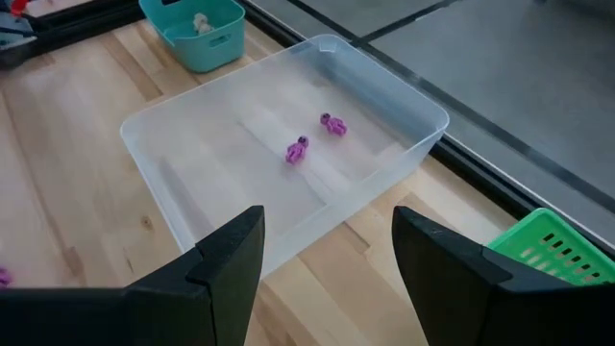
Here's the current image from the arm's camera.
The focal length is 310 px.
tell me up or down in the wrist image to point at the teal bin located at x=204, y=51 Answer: Up
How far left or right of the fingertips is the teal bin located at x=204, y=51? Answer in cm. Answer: 13.9 cm left
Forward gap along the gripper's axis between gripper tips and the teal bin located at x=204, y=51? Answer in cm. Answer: 33.3 cm
